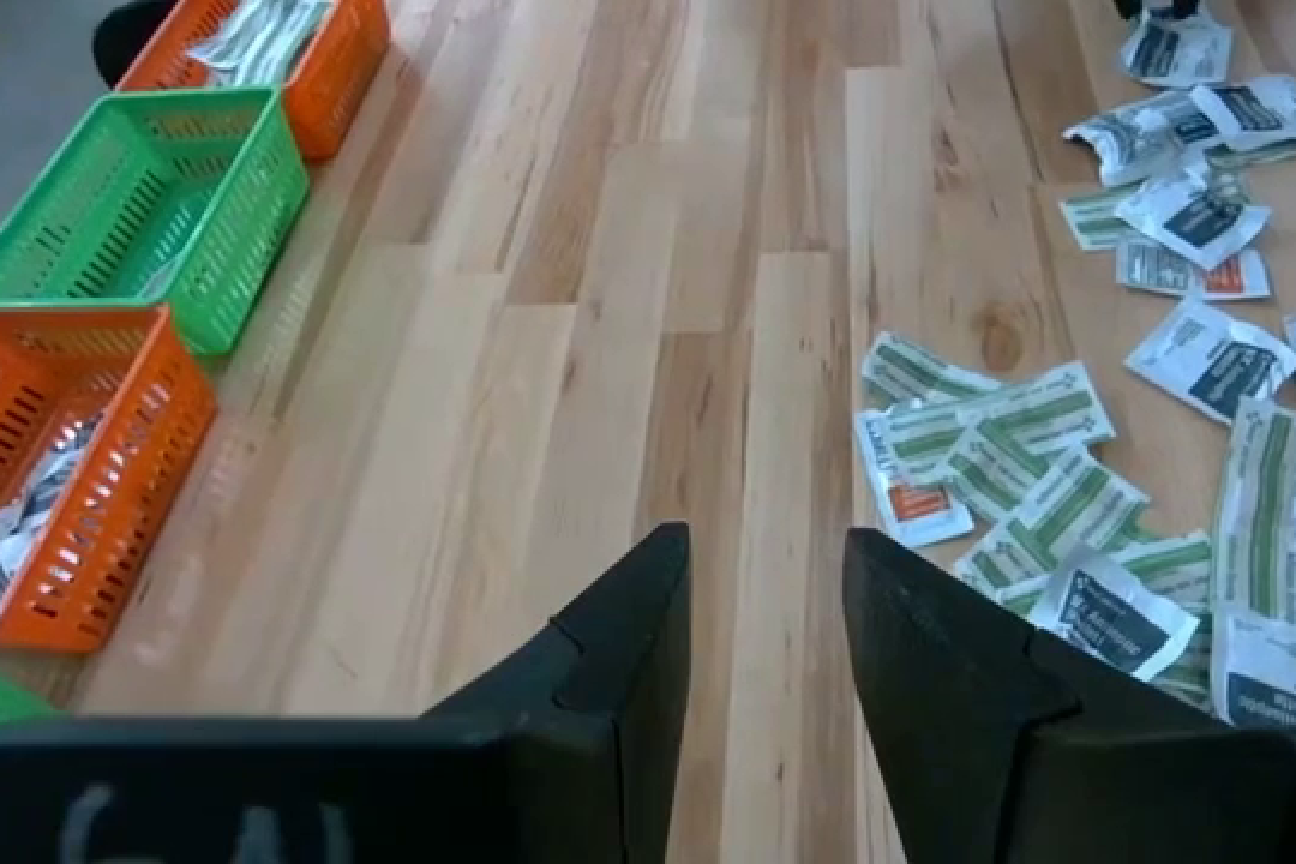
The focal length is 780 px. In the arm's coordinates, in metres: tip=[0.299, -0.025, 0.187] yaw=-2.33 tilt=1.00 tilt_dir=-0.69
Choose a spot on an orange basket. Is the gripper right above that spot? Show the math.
Orange basket: pixel (39, 368)
Going straight down, the gripper lands at: (800, 825)
Error right in the picture ≈ -0.354 m
Error up in the picture ≈ 0.200 m
Picture right, in the arm's axes = (cos(yaw), sin(yaw)) = (cos(-2.33), sin(-2.33)) = (-0.688, -0.725)
Picture up, in the arm's axes = (-sin(yaw), cos(yaw)) = (0.725, -0.688)
Move = error right * picture right + error up * picture up = -0.354 * (-0.688, -0.725) + 0.200 * (0.725, -0.688) = (0.389, 0.119) m
Goal = tip + move = (0.299, -0.025) + (0.389, 0.119) = (0.688, 0.094) m
Distance to move = sqrt(0.389^2 + 0.119^2) = 0.407 m
Lined up (within 0.02 m)? 0.407 >= 0.02, so no
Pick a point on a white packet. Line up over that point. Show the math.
White packet: pixel (1213, 358)
Going straight down, the gripper lands at: (800, 825)
Error right in the picture ≈ 0.181 m
Error up in the picture ≈ 0.168 m
Picture right, in the arm's axes = (cos(yaw), sin(yaw)) = (cos(-2.33), sin(-2.33)) = (-0.688, -0.725)
Picture up, in the arm's axes = (-sin(yaw), cos(yaw)) = (0.725, -0.688)
Move = error right * picture right + error up * picture up = 0.181 * (-0.688, -0.725) + 0.168 * (0.725, -0.688) = (-0.003, -0.247) m
Goal = tip + move = (0.299, -0.025) + (-0.003, -0.247) = (0.296, -0.272) m
Distance to move = sqrt((-0.003)^2 + (-0.247)^2) = 0.247 m
Lined up before the move (within 0.02 m)? 0.247 >= 0.02, so no
